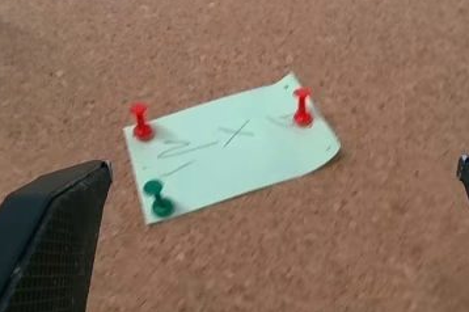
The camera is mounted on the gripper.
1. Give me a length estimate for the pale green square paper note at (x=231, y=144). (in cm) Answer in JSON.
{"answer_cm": 7.7}
